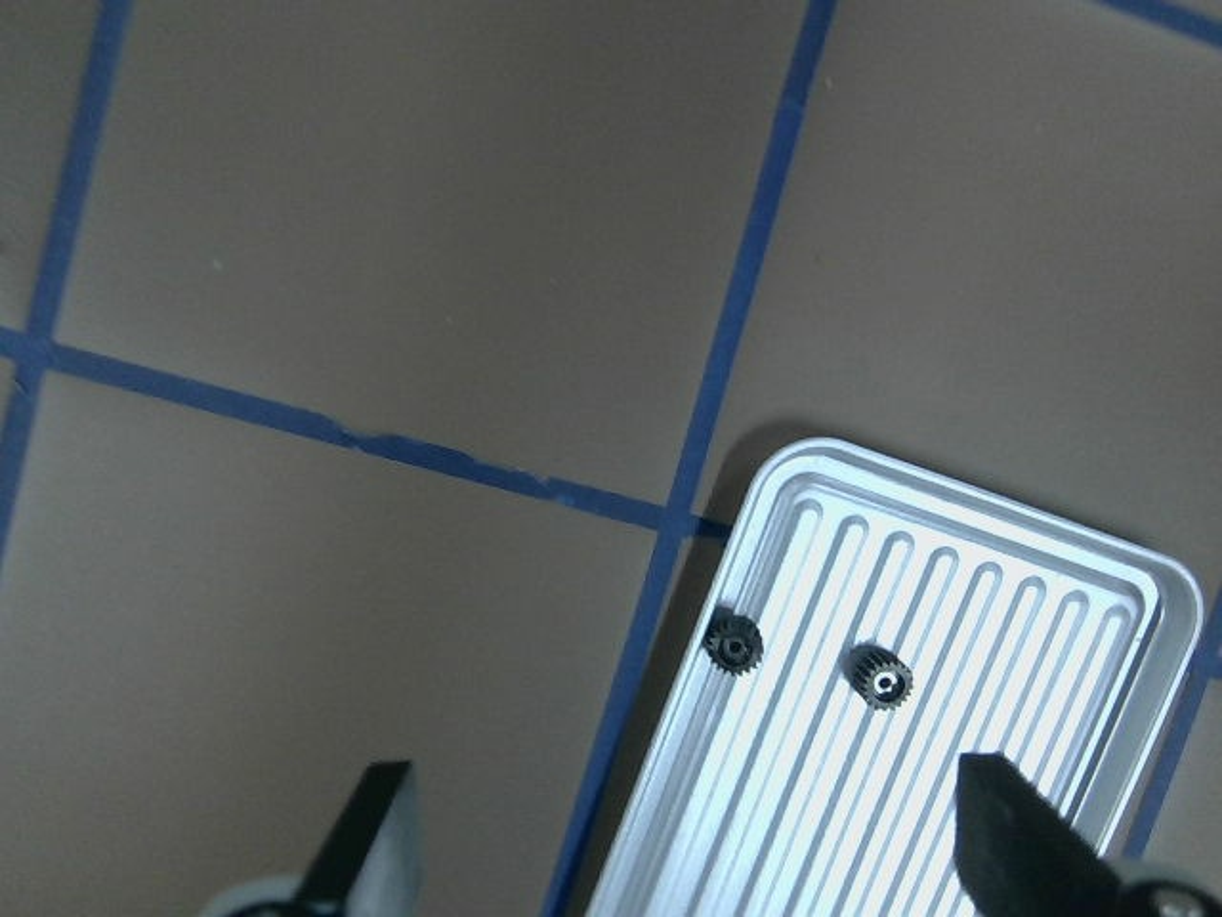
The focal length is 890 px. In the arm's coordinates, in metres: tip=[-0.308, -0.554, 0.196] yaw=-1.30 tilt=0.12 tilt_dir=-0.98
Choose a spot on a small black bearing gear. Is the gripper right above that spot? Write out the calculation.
Small black bearing gear: pixel (732, 639)
Going straight down, the gripper lands at: (590, 572)
Error right in the picture ≈ 0.054 m
Error up in the picture ≈ -0.026 m
Picture right, in the arm's axes = (cos(yaw), sin(yaw)) = (cos(-1.30), sin(-1.30)) = (0.267, -0.964)
Picture up, in the arm's axes = (-sin(yaw), cos(yaw)) = (0.964, 0.267)
Move = error right × picture right + error up × picture up = 0.054 × (0.267, -0.964) + (-0.026) × (0.964, 0.267) = (-0.011, -0.059) m
Goal = tip + move = (-0.308, -0.554) + (-0.011, -0.059) = (-0.319, -0.613) m
Distance to move = √((-0.011)² + (-0.059)²) = 0.060 m
Lined up (within 0.02 m)? 0.060 ≥ 0.02, so no
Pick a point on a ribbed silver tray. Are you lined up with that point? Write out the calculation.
Ribbed silver tray: pixel (787, 797)
Going straight down, the gripper lands at: (590, 572)
Error right in the picture ≈ 0.080 m
Error up in the picture ≈ -0.098 m
Picture right, in the arm's axes = (cos(yaw), sin(yaw)) = (cos(-1.30), sin(-1.30)) = (0.267, -0.964)
Picture up, in the arm's axes = (-sin(yaw), cos(yaw)) = (0.964, 0.267)
Move = error right × picture right + error up × picture up = 0.080 × (0.267, -0.964) + (-0.098) × (0.964, 0.267) = (-0.073, -0.103) m
Goal = tip + move = (-0.308, -0.554) + (-0.073, -0.103) = (-0.381, -0.657) m
Distance to move = √((-0.073)² + (-0.103)²) = 0.126 m
Lined up (within 0.02 m)? 0.126 ≥ 0.02, so no
